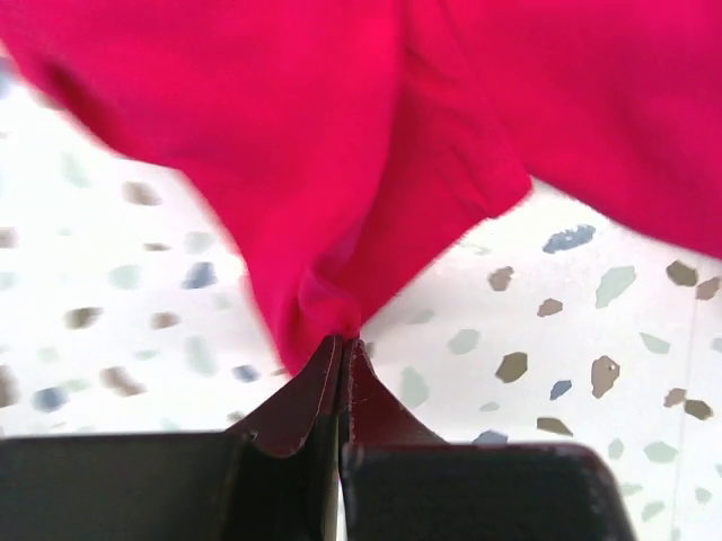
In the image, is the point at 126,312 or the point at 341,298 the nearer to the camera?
the point at 341,298

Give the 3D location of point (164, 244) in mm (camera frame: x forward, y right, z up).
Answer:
(180, -84, 12)

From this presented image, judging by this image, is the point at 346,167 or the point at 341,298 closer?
the point at 346,167

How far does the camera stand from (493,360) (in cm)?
18.9

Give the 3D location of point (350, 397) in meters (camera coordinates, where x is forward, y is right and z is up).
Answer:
(0.092, -0.004, -0.026)

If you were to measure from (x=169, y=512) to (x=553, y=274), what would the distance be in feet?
0.554

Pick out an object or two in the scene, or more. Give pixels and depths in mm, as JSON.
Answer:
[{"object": "red cloth", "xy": [339, 147], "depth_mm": 143}]

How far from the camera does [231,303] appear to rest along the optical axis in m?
0.188

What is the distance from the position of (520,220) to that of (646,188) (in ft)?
0.141

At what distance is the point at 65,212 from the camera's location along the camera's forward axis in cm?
17.8

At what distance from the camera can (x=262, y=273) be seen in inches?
6.56

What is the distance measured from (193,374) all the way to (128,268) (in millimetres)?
56

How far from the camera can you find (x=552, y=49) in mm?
134

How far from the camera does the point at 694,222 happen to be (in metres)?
0.154

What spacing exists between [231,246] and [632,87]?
150 millimetres

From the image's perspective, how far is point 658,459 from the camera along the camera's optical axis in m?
0.202

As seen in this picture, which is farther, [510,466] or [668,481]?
[668,481]

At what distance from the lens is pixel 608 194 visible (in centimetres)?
15.5
